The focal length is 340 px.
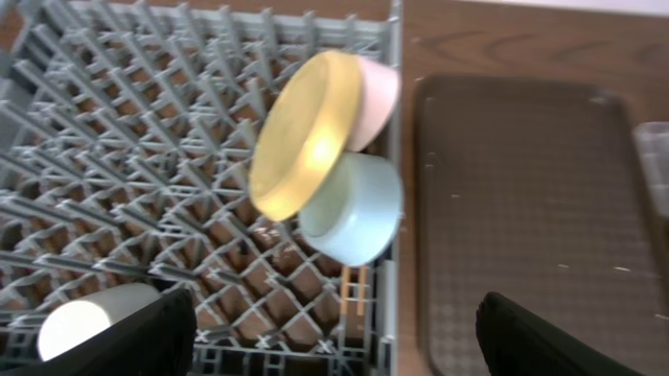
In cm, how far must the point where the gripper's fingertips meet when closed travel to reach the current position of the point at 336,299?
30.0

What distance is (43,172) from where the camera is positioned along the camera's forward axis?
0.415 m

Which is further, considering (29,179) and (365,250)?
(29,179)

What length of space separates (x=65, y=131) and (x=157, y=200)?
0.162m

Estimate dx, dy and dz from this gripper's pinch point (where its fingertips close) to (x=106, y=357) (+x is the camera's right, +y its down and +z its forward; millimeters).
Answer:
(-41, -3, -35)

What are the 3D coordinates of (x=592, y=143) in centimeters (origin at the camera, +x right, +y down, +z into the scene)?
(35.1, -6.2, 46.3)

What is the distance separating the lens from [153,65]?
45.1cm

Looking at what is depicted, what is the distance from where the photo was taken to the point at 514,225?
42.1 cm

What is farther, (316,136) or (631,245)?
(631,245)

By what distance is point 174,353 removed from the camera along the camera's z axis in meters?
0.085

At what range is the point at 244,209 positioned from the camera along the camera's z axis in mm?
420

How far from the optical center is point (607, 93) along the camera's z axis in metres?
0.477

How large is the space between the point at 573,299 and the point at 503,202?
0.134 meters

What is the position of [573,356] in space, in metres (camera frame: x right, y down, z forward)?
(0.043, 0.030, 0.061)

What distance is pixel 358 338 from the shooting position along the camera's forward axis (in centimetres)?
36.9

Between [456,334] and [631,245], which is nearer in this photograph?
[456,334]

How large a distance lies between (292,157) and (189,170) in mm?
133

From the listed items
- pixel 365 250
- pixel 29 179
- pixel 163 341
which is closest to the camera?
pixel 163 341

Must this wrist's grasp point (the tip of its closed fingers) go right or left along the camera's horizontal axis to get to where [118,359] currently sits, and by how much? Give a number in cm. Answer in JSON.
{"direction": "left", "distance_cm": 4.0}

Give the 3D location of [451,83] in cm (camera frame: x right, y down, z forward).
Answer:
(16.4, -15.2, 48.8)

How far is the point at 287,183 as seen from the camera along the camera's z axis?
282 millimetres

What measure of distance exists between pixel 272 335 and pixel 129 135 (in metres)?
0.297

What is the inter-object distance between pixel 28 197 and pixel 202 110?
232mm

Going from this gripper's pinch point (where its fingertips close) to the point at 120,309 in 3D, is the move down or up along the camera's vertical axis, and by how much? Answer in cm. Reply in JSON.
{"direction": "down", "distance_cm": 7.4}

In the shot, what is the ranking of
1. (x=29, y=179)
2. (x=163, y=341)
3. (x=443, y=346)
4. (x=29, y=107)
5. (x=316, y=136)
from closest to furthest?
(x=163, y=341) → (x=316, y=136) → (x=443, y=346) → (x=29, y=179) → (x=29, y=107)

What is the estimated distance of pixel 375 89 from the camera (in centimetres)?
33.4
